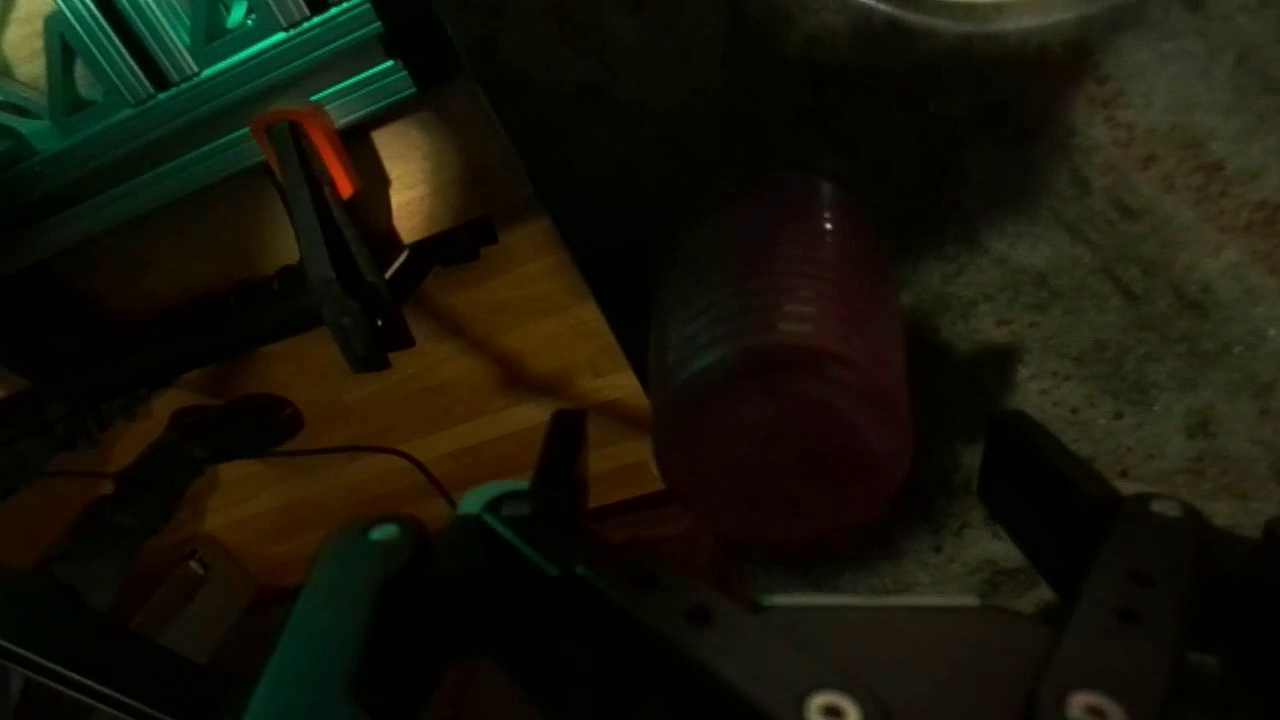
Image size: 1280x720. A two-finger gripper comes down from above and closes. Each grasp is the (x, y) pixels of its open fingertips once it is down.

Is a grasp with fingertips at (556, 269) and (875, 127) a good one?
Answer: No

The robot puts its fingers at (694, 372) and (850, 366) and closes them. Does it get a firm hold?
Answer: No

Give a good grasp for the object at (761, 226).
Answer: [[610, 381], [948, 363]]

